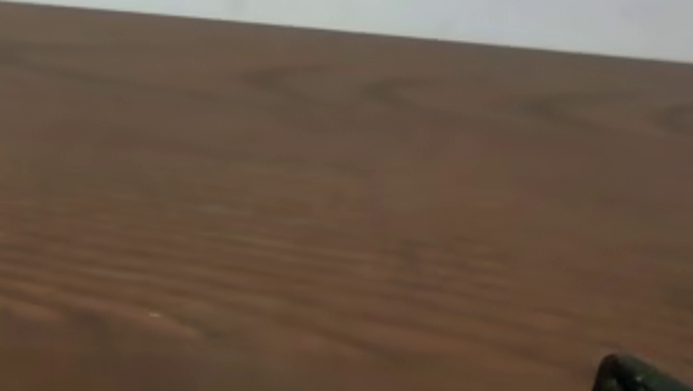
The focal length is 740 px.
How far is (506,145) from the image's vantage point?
497 mm

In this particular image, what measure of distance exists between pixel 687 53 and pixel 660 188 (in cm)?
21.4

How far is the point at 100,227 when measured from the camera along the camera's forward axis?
372 millimetres

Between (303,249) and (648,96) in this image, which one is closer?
(303,249)

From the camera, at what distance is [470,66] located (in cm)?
58.7

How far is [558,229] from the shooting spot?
430 millimetres

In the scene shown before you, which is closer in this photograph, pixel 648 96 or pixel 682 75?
pixel 648 96

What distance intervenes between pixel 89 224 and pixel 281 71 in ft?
0.725

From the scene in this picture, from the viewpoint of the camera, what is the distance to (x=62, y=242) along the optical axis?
0.358m

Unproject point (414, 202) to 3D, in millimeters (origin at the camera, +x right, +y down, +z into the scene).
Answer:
(36, 3, 432)

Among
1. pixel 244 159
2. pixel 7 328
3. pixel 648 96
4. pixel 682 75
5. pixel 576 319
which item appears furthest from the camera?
pixel 682 75

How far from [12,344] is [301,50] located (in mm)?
342

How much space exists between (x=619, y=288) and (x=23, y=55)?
42.1 cm

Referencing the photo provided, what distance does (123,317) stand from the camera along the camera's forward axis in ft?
1.070

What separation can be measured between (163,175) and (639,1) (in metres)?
0.414

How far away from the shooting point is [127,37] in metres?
0.557

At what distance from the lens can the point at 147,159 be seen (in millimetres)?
428

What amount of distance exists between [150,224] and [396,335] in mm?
138

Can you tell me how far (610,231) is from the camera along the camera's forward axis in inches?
17.14

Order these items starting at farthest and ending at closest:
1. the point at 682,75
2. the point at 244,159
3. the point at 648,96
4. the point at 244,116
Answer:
the point at 682,75, the point at 648,96, the point at 244,116, the point at 244,159

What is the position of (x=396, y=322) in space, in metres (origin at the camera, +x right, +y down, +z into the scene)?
(0.021, 0.058, 0.353)

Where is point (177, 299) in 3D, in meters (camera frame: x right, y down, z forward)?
(-0.080, 0.049, 0.341)

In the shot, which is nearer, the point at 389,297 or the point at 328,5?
the point at 389,297
